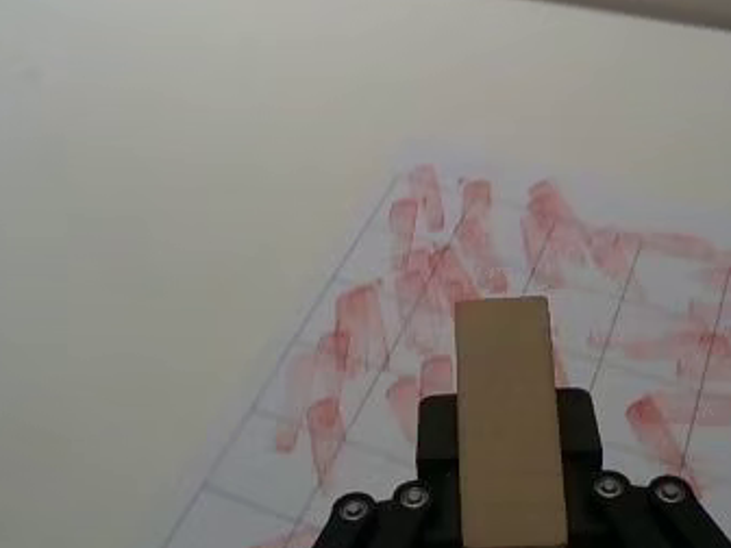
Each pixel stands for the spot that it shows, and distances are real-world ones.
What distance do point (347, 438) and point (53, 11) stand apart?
32.5cm

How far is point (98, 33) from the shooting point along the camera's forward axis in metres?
0.497

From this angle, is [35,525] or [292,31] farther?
[292,31]

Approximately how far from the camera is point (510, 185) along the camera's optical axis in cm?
40.6

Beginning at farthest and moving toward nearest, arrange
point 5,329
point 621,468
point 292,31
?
point 292,31 > point 5,329 > point 621,468

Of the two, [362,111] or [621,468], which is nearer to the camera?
[621,468]

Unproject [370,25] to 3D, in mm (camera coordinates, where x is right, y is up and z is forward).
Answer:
(3, 141, 480)

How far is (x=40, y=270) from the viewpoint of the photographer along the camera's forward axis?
1.343 feet

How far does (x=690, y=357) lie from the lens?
13.55 inches

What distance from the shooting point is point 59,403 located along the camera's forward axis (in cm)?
37.3

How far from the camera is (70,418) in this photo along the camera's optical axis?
0.368m

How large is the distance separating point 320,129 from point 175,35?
0.379ft

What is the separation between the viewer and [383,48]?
0.468 metres

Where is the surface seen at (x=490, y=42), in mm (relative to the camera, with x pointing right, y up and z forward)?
(69, 128, 461)

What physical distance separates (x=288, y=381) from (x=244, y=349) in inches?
1.00

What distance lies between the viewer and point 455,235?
39.5 centimetres

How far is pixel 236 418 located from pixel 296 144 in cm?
14.6
